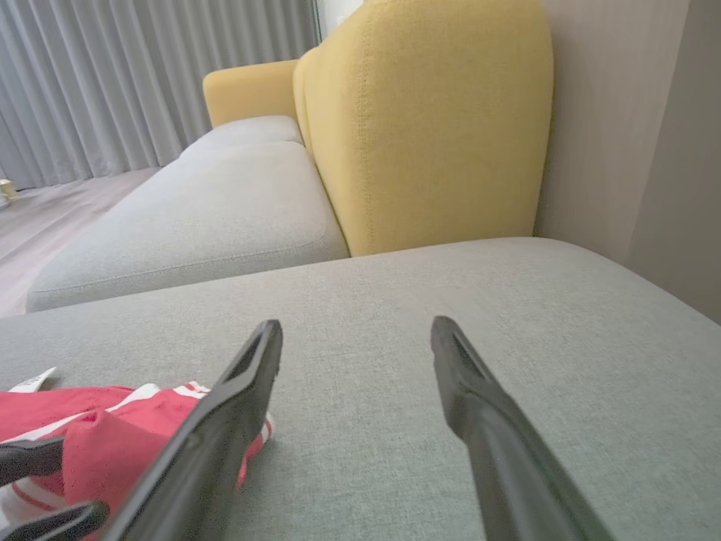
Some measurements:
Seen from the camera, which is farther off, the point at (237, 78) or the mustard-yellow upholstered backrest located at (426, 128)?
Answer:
the point at (237, 78)
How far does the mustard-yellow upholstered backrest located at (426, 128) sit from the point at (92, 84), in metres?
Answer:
approx. 3.84 m
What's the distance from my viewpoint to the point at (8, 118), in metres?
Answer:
approx. 3.14 m
